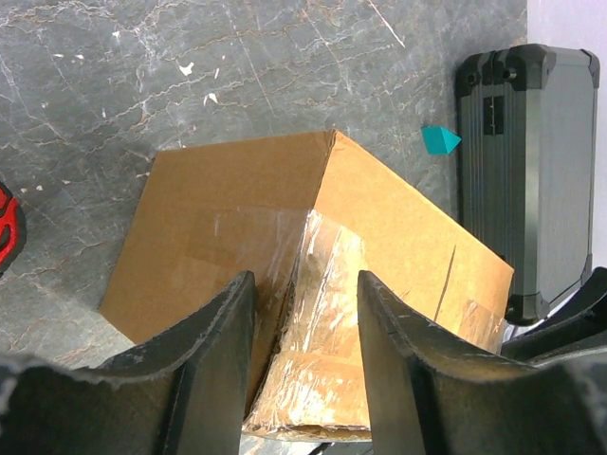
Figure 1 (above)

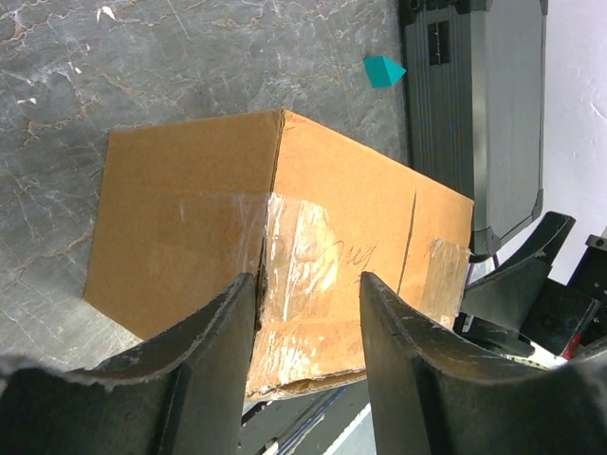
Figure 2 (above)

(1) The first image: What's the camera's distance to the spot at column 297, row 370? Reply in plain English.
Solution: Depth: 14.3cm.
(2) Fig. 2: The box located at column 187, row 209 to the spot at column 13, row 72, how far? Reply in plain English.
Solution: 13.0cm
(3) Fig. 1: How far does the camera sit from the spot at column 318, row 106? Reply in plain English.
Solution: It's 35.6cm away.
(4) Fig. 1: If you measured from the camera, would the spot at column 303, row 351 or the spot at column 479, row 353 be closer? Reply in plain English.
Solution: The spot at column 479, row 353, by the look of it.
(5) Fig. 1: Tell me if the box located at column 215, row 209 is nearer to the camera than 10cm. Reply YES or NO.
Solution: NO
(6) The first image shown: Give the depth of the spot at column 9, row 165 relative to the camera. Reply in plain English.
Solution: 21.7cm or so.
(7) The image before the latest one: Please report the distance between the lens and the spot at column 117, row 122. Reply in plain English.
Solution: Maybe 25.0cm.
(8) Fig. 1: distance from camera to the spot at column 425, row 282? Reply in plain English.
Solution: Looks like 20.3cm.
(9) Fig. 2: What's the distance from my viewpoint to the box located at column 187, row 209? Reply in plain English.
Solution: 19.2cm or so.
